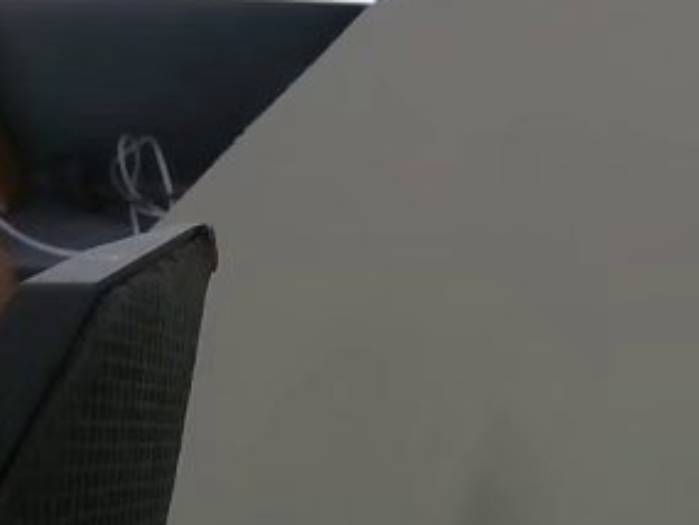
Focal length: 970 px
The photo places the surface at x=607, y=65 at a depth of two hundred eighty-two millimetres.
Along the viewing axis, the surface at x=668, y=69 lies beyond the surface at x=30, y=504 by two hundred nine millimetres.
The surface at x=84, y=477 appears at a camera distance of seventy-two millimetres.
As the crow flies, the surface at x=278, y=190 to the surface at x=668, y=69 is one hundred eighteen millimetres.
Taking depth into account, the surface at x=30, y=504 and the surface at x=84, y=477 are seven millimetres apart.
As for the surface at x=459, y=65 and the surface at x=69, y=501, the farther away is the surface at x=459, y=65.
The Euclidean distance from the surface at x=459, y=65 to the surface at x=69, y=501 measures two hundred forty-six millimetres.
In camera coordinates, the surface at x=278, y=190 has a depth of two hundred sixty-two millimetres.
